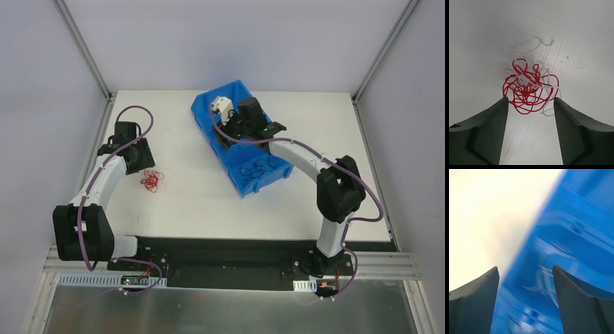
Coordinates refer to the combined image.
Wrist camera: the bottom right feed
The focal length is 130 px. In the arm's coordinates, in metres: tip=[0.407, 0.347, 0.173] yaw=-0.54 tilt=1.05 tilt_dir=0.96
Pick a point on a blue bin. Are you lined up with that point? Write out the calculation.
Blue bin: at (595, 237)
Going straight down, the gripper lands at: (520, 271)
Gap right in the image ~ 0.116 m
Gap up in the image ~ 0.051 m
Image right, in the arm's axes = (cos(yaw), sin(yaw)) = (cos(-0.54), sin(-0.54)) = (0.858, -0.514)
Image up, in the arm's axes = (-sin(yaw), cos(yaw)) = (0.514, 0.858)
Move = gap right * image right + gap up * image up = 0.116 * (0.858, -0.514) + 0.051 * (0.514, 0.858) = (0.126, -0.016) m
Target = tip + move = (0.407, 0.347) + (0.126, -0.016) = (0.533, 0.331) m
Length of the move = sqrt(0.126**2 + (-0.016)**2) = 0.127 m
Lined up (within 0.02 m)? 0.127 >= 0.02, so no
